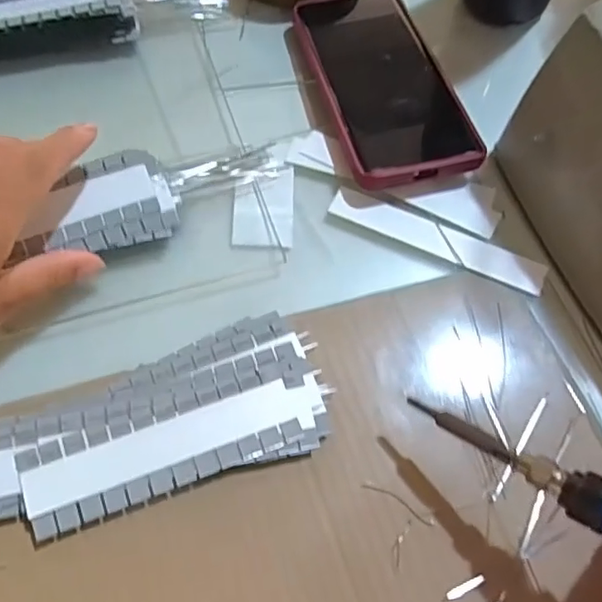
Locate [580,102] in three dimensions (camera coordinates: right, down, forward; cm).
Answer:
(14.0, -10.0, 29.4)

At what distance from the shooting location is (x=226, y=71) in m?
0.392

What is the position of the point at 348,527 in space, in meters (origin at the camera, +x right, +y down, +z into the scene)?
(0.022, 0.104, 0.260)

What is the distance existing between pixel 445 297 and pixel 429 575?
140mm

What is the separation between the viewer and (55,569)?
24.8 centimetres

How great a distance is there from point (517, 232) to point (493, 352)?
86 mm

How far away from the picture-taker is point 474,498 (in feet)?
0.879

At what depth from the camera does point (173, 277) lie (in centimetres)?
32.7

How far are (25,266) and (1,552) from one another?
0.132m

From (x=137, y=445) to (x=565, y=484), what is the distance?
18.2 cm

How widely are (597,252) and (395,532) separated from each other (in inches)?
7.09

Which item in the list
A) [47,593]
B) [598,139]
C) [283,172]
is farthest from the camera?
[283,172]

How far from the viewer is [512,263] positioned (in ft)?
1.060

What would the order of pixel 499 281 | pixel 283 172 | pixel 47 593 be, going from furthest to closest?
pixel 283 172, pixel 499 281, pixel 47 593

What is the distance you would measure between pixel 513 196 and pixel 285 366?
0.178 m

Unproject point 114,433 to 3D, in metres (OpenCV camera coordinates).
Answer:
(-0.087, 0.062, 0.265)

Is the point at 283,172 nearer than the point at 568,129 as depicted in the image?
No

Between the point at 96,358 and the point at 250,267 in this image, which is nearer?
the point at 96,358

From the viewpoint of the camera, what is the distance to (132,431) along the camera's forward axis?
0.265 m

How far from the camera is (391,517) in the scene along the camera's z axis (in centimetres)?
26.1

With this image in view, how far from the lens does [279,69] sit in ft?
1.312

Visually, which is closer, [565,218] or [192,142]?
[565,218]

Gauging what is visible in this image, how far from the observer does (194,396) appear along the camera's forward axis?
27.4cm
